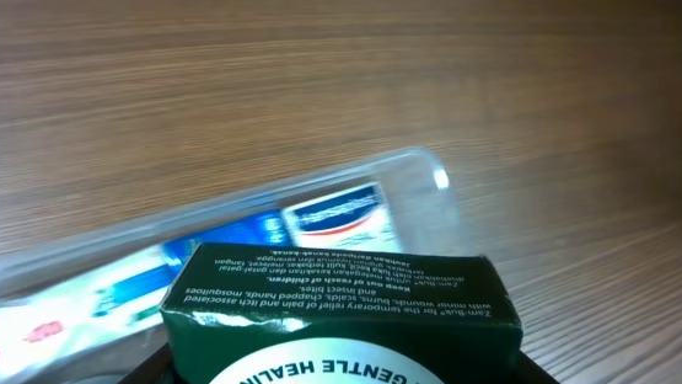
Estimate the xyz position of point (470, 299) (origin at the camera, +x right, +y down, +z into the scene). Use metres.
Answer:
(0.022, 0.018, 0.068)

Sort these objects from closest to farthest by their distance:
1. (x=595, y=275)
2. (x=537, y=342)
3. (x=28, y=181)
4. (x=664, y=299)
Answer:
(x=28, y=181) < (x=537, y=342) < (x=595, y=275) < (x=664, y=299)

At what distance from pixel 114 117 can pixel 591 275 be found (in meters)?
0.482

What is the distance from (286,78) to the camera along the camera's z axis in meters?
0.351

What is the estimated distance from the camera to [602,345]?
415 millimetres

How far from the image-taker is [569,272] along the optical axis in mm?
417

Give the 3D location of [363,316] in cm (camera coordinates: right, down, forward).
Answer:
(0.4, 2.0, 6.4)

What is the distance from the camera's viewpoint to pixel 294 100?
0.349 meters

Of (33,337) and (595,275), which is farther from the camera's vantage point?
(595,275)

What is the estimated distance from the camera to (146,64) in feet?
1.031

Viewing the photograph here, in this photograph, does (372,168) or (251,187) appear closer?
(251,187)

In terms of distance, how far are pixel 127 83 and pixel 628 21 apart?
0.602 meters

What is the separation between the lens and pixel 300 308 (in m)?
0.066

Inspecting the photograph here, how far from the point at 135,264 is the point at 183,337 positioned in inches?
8.58

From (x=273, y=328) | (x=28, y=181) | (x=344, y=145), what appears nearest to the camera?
(x=273, y=328)

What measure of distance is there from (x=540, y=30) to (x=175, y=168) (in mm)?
429

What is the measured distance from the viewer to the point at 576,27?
489mm

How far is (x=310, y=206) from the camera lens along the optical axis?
11.40 inches

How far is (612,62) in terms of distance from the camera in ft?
1.641

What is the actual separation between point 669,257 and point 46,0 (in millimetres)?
676

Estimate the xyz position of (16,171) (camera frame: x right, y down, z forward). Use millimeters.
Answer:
(-223, -14, 272)

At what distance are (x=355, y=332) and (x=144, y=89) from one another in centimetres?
30.8

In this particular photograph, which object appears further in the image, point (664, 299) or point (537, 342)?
point (664, 299)
